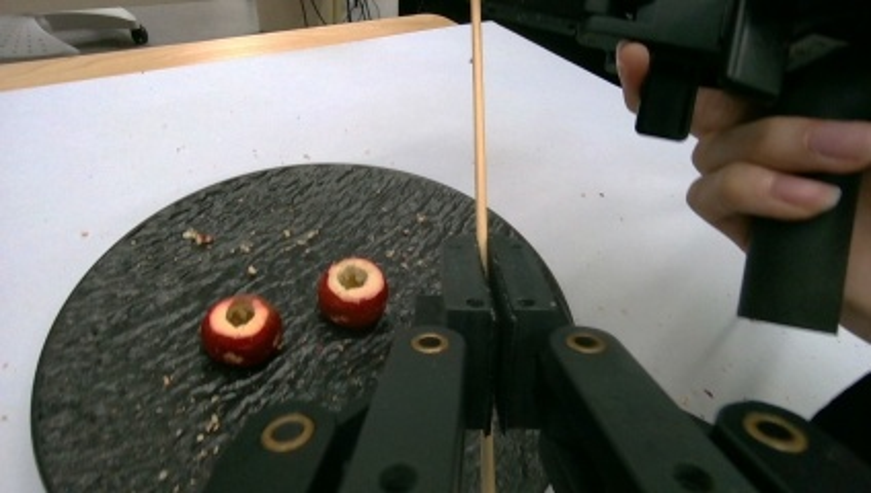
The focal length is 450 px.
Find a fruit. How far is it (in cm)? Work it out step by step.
Location: (352, 284)
Endpoints: (353, 257), (353, 327)
Span in pixels = 327 - 257 = 70 px
Actual span ≈ 3.1 cm
Distance from the camera = focal length × actual span / span in pixels = 450 × 3.1 / 70 = 19.9 cm
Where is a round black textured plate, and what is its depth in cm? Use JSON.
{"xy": [140, 405], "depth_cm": 15.6}
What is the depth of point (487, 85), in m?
0.43
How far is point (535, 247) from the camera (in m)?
0.27
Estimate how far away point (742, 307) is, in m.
0.13
